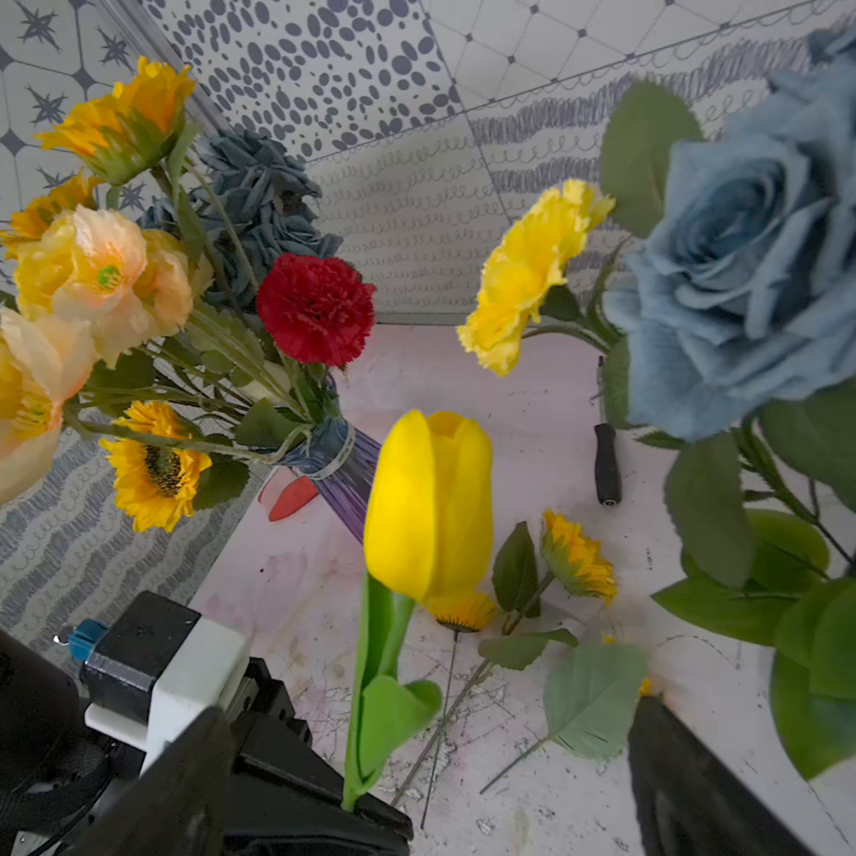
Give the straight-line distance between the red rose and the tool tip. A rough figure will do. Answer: Looks like 10 inches.
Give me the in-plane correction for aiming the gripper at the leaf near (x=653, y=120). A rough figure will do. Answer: I'd say 3 inches to the right and 4 inches up.
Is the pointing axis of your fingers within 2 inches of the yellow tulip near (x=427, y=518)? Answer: yes
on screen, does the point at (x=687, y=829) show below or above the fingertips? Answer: The point at (x=687, y=829) appears below the fingertips in the image.
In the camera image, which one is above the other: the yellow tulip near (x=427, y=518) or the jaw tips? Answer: In the camera image, the yellow tulip near (x=427, y=518) is above the jaw tips.
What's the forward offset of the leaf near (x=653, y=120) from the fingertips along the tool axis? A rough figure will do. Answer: About 6 inches, forward only.
